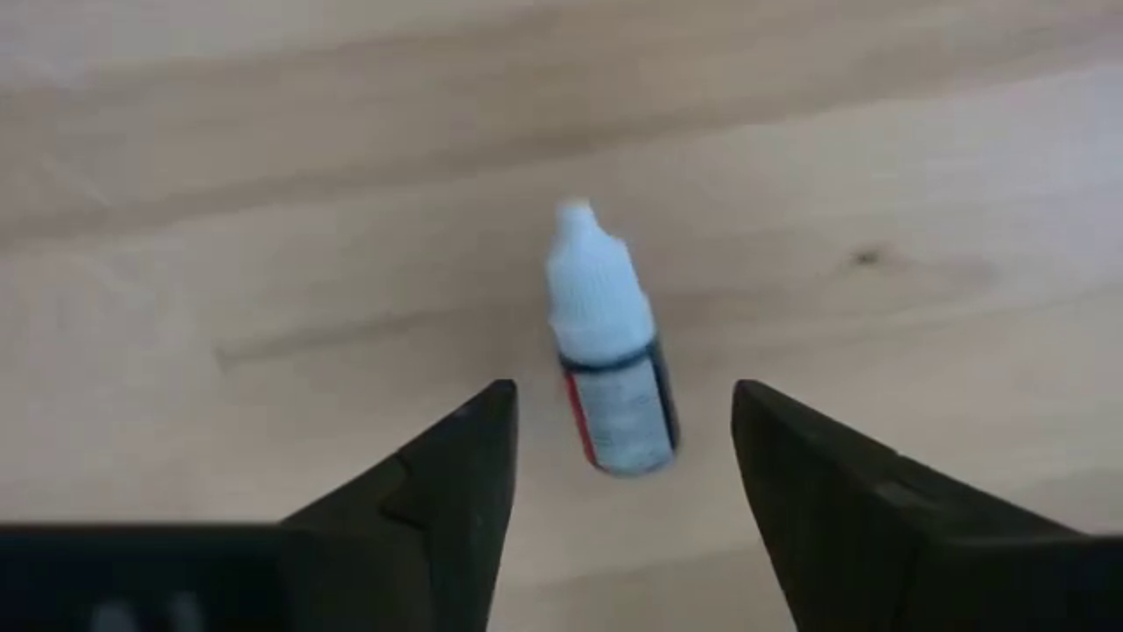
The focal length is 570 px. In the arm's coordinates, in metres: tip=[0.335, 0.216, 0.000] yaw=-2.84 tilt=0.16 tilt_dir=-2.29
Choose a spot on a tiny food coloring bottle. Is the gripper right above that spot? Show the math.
Tiny food coloring bottle: pixel (609, 353)
Where the gripper would land: (612, 412)
Offset right in the picture ≈ -0.004 m
Offset up in the picture ≈ 0.015 m
Picture right, in the arm's axes = (cos(yaw), sin(yaw)) = (cos(-2.84), sin(-2.84)) = (-0.955, -0.297)
Picture up, in the arm's axes = (-sin(yaw), cos(yaw)) = (0.297, -0.955)
Move = offset right * picture right + offset up * picture up = -0.004 * (-0.955, -0.297) + 0.015 * (0.297, -0.955) = (0.008, -0.013) m
Goal = tip + move = (0.335, 0.216) + (0.008, -0.013) = (0.343, 0.203) m
Distance to move = sqrt(0.008^2 + (-0.013)^2) = 0.015 m
Lined up (within 0.02 m)? 0.015 < 0.02, so yes
